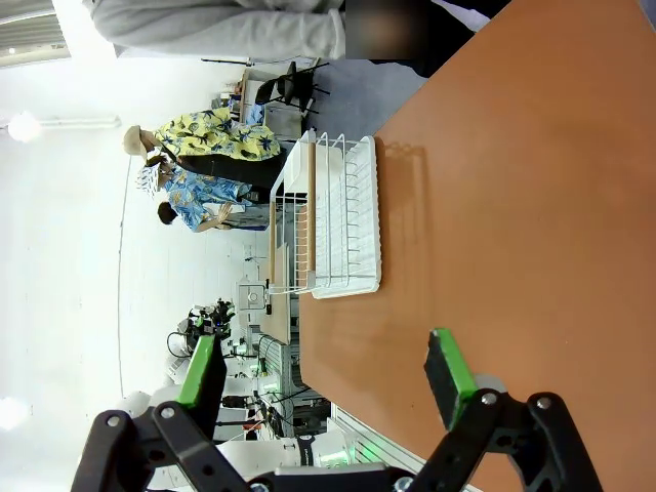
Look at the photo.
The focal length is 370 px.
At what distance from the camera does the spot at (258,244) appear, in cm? 463.6 cm
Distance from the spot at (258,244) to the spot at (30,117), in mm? 3685 mm
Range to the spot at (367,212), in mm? 760 mm
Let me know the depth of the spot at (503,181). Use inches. 15.7 in
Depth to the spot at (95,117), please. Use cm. 399.5 cm
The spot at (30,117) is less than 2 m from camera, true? no
